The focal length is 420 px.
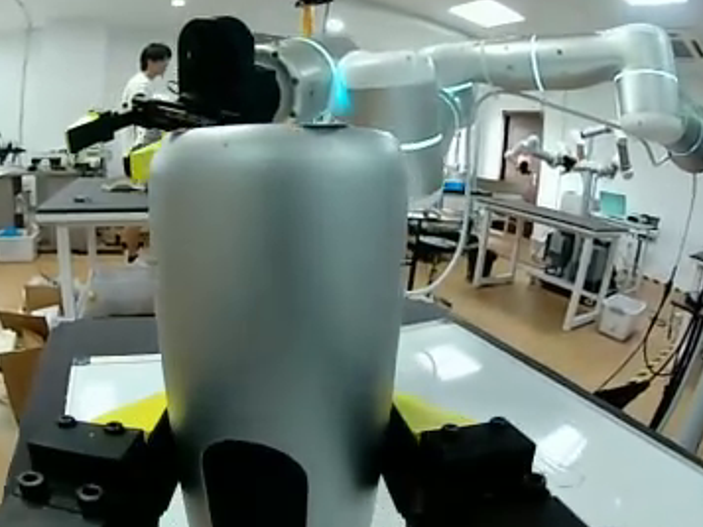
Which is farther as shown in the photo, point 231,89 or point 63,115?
point 63,115

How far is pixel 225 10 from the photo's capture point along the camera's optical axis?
3.84m

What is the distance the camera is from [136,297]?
1.88 metres

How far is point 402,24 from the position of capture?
419.4cm

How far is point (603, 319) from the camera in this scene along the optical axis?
2734 millimetres

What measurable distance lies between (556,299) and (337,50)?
360.5cm

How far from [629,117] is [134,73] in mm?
4999

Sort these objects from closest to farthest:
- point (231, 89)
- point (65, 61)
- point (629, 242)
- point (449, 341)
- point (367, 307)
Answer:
point (367, 307), point (231, 89), point (449, 341), point (65, 61), point (629, 242)

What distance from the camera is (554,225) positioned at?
114.98 inches

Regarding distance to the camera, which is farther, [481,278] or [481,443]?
[481,278]

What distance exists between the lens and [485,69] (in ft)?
2.19

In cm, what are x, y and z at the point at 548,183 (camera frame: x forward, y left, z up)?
(568.1, -298.9, 114.0)

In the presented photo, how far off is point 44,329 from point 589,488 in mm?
1729

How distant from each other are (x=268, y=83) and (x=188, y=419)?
0.34 metres

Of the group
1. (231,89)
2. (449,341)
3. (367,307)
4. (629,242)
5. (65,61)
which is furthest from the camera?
(629,242)

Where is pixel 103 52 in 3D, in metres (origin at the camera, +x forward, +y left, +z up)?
(3.760, 2.816, 2.491)

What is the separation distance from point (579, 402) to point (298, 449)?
52.9 cm

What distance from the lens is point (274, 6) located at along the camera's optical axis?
3838 mm

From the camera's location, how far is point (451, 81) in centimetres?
70.7

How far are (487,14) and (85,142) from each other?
4572 mm

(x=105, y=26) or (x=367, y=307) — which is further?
(x=105, y=26)

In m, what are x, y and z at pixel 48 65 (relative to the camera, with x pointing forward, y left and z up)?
(3.469, 3.436, 2.314)

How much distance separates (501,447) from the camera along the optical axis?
0.08 metres
